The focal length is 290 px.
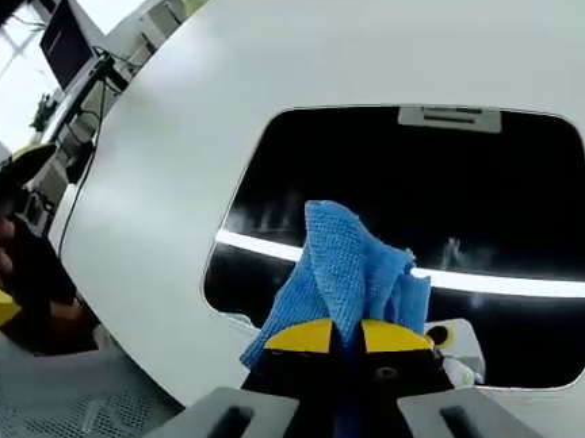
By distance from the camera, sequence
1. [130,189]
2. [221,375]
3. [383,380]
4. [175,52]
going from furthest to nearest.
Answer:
[175,52] → [130,189] → [221,375] → [383,380]

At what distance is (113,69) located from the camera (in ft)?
2.273

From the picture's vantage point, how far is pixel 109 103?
2660mm

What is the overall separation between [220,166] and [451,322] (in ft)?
0.678

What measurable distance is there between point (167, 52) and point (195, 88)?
13.53 inches

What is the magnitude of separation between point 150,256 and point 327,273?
0.188 metres

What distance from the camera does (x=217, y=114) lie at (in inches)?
10.95

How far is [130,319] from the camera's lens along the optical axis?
21.5cm

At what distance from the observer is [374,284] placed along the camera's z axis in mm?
109

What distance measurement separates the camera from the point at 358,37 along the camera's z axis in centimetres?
23.8

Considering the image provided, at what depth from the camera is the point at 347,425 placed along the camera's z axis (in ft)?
0.277

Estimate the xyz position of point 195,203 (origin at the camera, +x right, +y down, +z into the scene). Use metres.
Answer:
(-0.082, -0.012, 0.231)

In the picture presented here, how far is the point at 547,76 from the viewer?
13.0 cm

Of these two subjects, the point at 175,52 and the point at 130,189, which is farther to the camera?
the point at 175,52

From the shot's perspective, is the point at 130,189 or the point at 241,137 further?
the point at 130,189

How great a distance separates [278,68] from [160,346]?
281mm

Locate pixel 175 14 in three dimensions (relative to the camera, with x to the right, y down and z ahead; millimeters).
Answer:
(-2159, -3398, 3650)

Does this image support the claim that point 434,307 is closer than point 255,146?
Yes

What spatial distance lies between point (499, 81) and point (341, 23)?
0.192 meters

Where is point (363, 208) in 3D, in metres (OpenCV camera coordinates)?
(0.040, -0.006, 0.156)

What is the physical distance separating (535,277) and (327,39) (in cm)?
28.5

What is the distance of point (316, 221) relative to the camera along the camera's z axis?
4.81 inches

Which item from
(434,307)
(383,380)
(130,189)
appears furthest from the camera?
(130,189)
